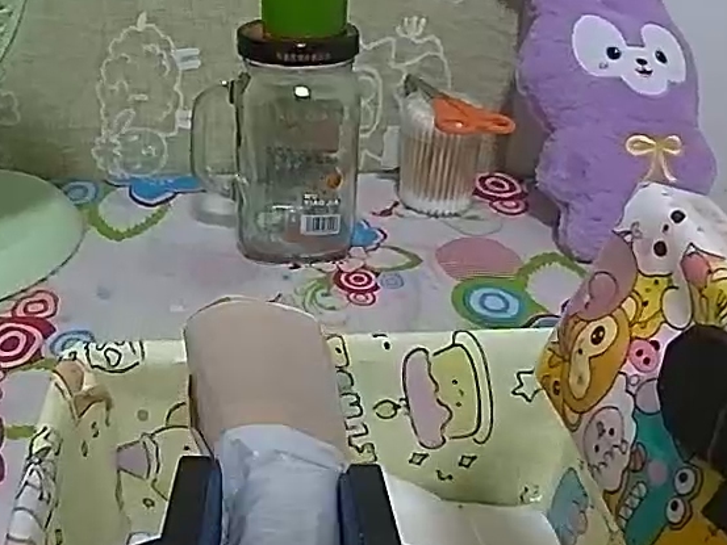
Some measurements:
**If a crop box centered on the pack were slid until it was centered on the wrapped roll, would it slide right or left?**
Left

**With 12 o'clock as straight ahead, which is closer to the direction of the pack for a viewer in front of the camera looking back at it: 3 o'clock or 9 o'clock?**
9 o'clock

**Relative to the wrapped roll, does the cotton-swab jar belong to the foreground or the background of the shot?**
The background

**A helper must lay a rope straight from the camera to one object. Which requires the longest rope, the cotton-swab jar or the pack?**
The cotton-swab jar

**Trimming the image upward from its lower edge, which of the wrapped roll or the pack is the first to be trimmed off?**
The wrapped roll

